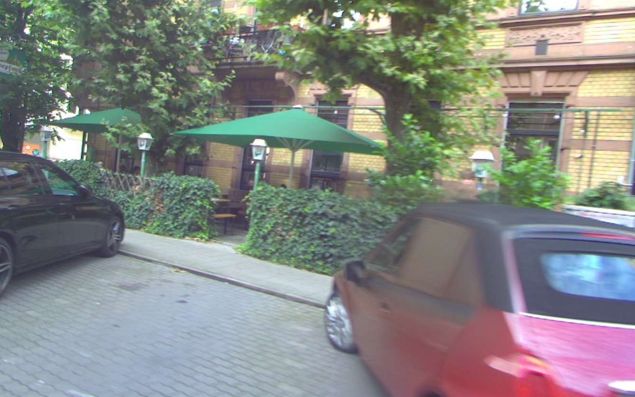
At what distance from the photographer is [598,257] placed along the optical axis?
2.39m

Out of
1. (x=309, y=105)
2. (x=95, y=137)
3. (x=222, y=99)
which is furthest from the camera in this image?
(x=95, y=137)

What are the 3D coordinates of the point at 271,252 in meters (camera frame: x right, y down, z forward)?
(-0.83, 0.92, 8.29)

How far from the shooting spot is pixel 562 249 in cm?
238

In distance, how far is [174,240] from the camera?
30.1 ft

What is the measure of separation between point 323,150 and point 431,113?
4455 mm

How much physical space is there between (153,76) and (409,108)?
6016 millimetres

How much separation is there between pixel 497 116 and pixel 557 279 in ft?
29.5

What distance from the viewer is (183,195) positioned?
9.65m

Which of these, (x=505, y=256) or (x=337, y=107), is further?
(x=337, y=107)

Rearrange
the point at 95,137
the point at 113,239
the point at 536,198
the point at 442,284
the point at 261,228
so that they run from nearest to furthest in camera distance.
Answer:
the point at 442,284, the point at 536,198, the point at 113,239, the point at 261,228, the point at 95,137

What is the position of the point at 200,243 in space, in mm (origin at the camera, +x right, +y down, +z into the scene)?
(-2311, 857, 9111)

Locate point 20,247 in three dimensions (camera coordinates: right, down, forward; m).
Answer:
(-3.23, 0.51, 4.84)

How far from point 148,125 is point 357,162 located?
17.3 feet

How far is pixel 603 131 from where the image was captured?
32.2ft

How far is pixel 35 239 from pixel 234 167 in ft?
24.1

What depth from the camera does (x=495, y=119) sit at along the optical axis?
9328 mm

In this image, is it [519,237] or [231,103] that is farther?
[231,103]

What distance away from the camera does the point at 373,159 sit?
12.0 metres

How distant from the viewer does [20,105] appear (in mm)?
13604

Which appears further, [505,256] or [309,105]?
[309,105]

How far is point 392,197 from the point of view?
728 cm

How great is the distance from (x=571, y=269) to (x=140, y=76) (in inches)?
394
